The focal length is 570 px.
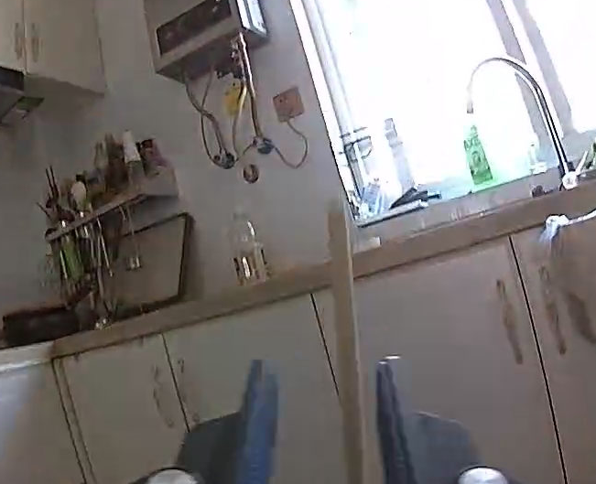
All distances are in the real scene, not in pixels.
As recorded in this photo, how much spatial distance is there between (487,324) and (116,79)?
161.6 centimetres

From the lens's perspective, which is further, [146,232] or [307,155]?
[146,232]

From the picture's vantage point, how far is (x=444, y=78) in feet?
5.124

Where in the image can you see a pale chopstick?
[352, 434]

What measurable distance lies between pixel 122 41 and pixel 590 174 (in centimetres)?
169.0

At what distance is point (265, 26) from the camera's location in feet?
5.553

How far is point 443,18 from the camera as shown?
1.571m

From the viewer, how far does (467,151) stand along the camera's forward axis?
1457 millimetres

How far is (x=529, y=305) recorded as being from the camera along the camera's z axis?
2.814 feet

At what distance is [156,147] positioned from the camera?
6.047 ft

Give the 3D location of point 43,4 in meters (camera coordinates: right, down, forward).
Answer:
(-0.927, -0.852, 1.757)

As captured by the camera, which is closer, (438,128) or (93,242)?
(438,128)

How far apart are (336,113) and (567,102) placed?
0.680 m

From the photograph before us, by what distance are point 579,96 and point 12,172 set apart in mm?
1952

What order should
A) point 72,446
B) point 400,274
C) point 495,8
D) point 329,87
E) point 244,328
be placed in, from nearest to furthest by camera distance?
point 400,274
point 244,328
point 72,446
point 495,8
point 329,87

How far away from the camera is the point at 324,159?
1615mm

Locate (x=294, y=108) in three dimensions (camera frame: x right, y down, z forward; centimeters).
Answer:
(-1.3, -40.0, 165.9)

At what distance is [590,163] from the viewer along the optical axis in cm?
98.8
